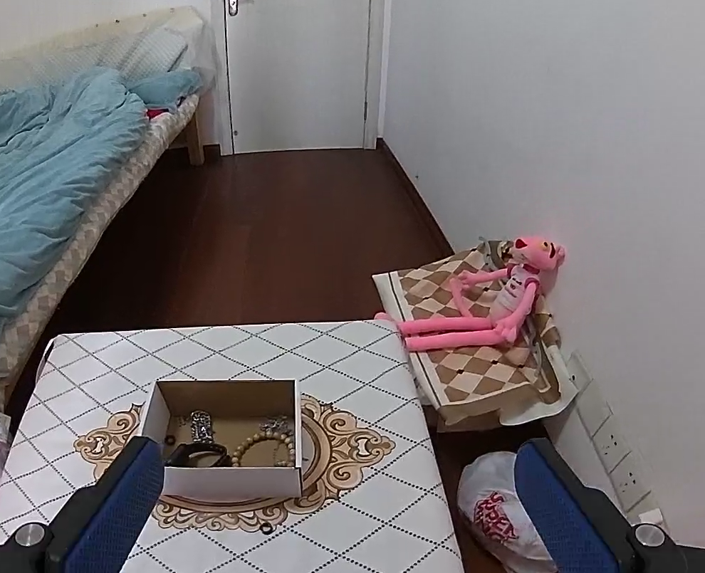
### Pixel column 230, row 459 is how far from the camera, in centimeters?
Approx. 47.5 centimeters.

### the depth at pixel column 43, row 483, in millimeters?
Approx. 413 millimeters.

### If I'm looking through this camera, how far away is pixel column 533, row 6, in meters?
Approx. 0.829 meters.

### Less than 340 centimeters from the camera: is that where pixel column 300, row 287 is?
Yes.

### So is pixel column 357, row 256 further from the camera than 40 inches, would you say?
Yes.

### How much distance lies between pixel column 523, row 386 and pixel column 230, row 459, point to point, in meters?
Approx. 0.645 meters.

